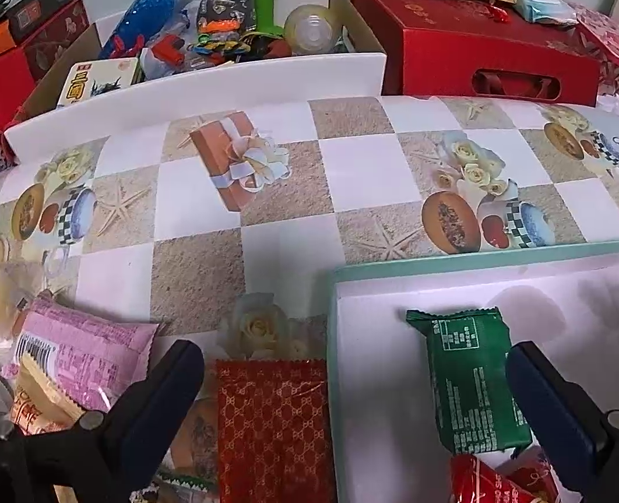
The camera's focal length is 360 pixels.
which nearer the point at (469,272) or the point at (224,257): The point at (469,272).
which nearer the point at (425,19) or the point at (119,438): The point at (119,438).
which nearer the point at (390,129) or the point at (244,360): The point at (244,360).
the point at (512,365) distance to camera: 9 centimeters.
